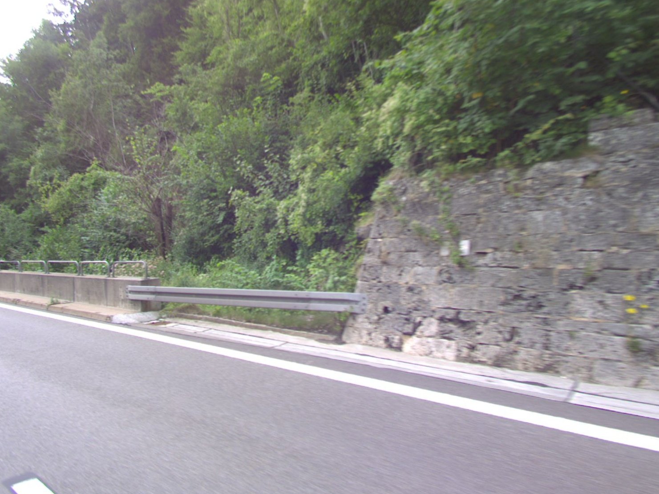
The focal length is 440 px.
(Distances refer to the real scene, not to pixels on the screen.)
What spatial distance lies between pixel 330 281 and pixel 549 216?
13.3 ft

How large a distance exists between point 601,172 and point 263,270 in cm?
778

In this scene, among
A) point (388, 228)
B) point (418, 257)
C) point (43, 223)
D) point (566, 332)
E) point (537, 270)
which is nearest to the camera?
point (566, 332)

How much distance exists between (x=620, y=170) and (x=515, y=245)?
1398 mm

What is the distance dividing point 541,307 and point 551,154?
2.03m

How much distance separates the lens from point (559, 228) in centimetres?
567

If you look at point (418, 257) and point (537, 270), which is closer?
point (537, 270)

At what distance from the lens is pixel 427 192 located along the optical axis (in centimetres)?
692

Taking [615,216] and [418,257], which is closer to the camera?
[615,216]

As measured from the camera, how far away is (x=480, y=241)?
20.4 feet

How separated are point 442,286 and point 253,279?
5762mm

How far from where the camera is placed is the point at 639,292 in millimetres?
4998

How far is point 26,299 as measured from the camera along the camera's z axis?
13.3m

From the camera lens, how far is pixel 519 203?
6.05 meters

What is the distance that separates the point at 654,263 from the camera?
505cm

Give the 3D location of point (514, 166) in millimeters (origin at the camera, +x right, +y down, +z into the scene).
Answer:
(2510, -1070, 6323)

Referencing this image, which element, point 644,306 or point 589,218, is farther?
point 589,218

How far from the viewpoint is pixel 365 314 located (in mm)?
6783

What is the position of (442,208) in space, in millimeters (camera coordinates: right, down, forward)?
(1633, -542, 6674)

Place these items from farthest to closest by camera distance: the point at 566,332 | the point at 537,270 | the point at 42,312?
1. the point at 42,312
2. the point at 537,270
3. the point at 566,332

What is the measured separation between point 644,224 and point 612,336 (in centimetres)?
126

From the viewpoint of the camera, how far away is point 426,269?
257 inches

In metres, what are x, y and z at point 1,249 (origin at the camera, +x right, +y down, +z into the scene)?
(-23.82, 0.17, 30.37)
